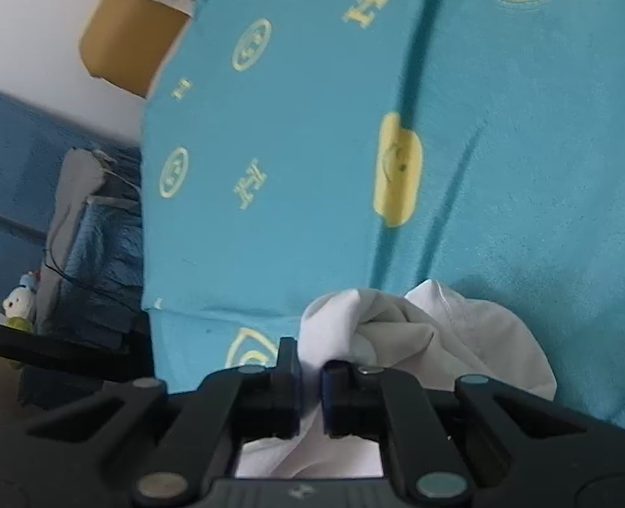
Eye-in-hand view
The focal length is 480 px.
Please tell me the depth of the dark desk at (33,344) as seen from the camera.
77.1 cm
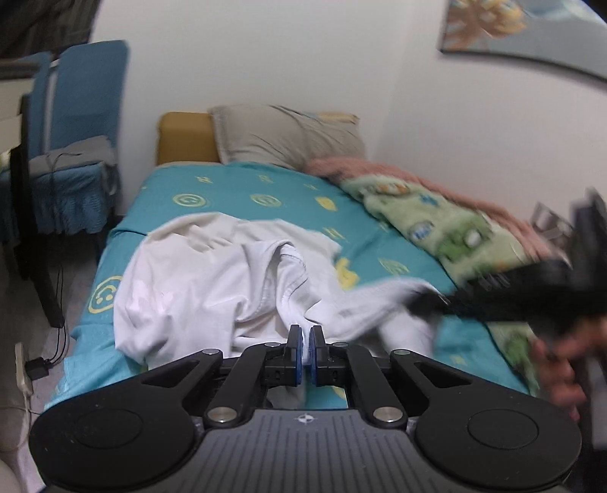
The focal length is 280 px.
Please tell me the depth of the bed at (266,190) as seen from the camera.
80.3 cm
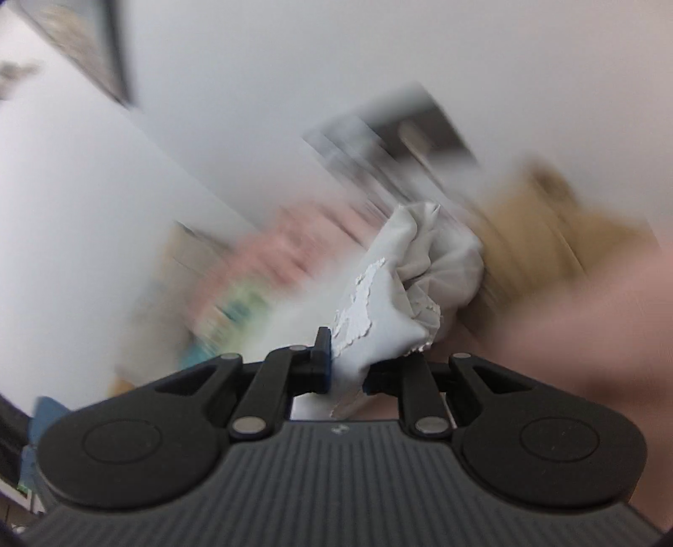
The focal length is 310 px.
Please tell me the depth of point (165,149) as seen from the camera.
108.7 cm
